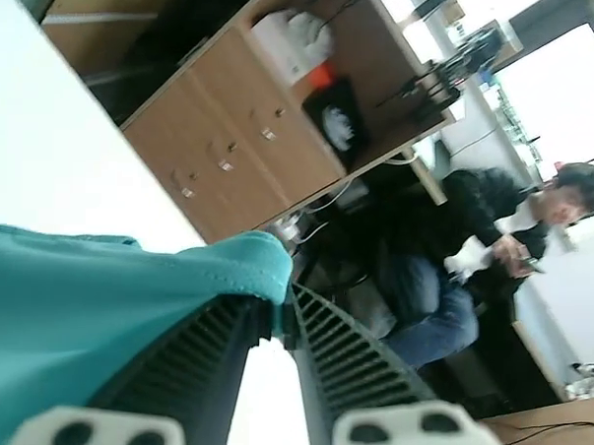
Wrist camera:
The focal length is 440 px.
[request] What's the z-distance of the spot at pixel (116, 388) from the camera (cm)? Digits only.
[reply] 8.9
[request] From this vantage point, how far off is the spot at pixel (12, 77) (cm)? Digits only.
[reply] 45.9
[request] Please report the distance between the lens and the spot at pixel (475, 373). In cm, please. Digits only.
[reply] 225.8
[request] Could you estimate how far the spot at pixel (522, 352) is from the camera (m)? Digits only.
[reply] 1.869
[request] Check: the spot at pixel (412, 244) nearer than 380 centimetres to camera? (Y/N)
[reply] Y
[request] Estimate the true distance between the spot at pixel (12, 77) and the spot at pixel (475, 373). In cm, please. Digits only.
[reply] 234.9
